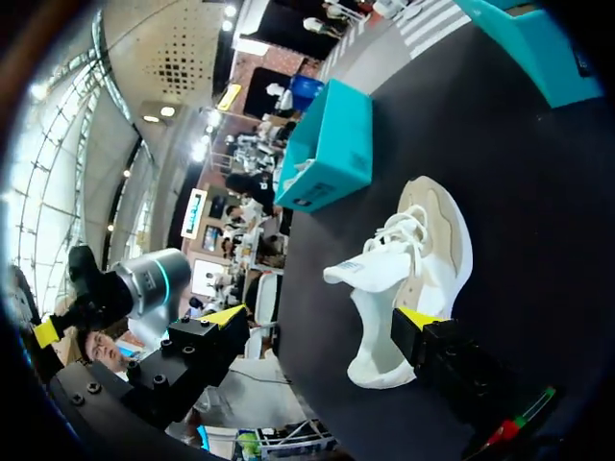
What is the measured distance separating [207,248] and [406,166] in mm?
6271

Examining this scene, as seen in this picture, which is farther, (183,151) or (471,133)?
(183,151)

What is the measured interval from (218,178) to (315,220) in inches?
238.39

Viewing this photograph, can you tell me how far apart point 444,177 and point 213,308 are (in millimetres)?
3055

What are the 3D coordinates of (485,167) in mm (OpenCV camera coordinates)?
(224, -93, 195)

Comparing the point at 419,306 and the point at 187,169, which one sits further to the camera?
the point at 187,169

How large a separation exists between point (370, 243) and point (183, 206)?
681.7cm

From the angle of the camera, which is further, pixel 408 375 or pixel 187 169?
pixel 187 169

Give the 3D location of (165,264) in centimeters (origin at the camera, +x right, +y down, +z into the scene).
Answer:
(-28.9, 5.3, 29.3)

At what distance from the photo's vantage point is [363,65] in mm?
2281

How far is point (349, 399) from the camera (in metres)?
0.333

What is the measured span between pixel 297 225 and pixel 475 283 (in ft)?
2.451

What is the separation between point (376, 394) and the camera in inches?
10.94

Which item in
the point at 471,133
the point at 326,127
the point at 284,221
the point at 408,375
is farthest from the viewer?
the point at 284,221

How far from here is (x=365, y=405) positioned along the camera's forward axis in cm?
28.7

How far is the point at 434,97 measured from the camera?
11.05 inches

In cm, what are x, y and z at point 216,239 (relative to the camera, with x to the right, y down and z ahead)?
(-316.8, 10.2, 557.2)

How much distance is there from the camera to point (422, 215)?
0.694 ft

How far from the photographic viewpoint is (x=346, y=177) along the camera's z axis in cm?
42.7

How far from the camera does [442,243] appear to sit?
200mm

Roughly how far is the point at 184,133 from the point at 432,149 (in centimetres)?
695.1

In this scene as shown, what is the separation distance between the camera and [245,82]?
4485mm

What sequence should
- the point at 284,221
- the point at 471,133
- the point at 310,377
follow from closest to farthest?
1. the point at 471,133
2. the point at 310,377
3. the point at 284,221
